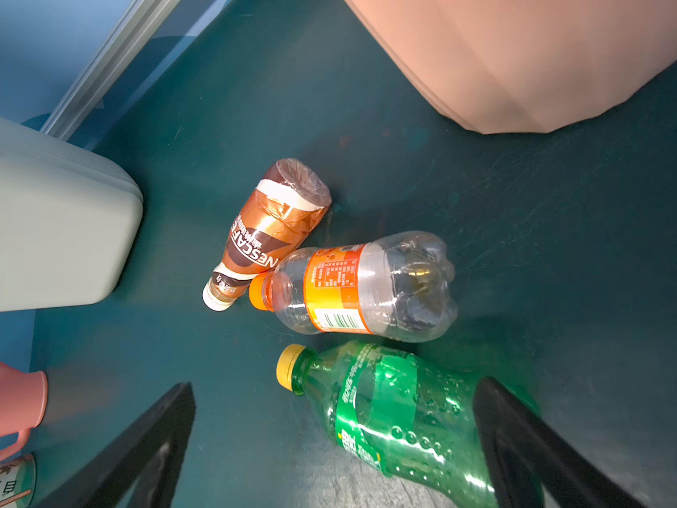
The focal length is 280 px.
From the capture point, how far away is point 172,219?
0.387 meters

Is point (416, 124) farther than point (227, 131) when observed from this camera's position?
No

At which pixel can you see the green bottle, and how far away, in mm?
[391,409], 159 mm

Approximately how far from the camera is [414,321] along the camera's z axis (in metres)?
0.163

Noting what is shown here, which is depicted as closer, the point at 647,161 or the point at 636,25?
the point at 636,25

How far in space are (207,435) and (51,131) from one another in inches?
21.52

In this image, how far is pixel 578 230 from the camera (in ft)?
0.571

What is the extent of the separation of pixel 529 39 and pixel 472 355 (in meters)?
0.164

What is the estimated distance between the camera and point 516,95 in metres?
0.133

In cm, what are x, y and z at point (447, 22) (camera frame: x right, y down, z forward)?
(3.7, -7.3, 9.4)

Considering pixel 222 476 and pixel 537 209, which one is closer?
pixel 537 209

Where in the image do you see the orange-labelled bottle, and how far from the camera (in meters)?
[359, 286], 0.174 meters

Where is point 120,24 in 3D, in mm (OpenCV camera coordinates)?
(-295, -289, 349)

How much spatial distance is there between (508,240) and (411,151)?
0.094 m

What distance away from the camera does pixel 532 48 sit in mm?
102

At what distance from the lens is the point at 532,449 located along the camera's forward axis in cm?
6.9

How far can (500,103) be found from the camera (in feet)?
0.482

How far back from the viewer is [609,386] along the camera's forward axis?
16.2 cm

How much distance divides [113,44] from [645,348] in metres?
0.598
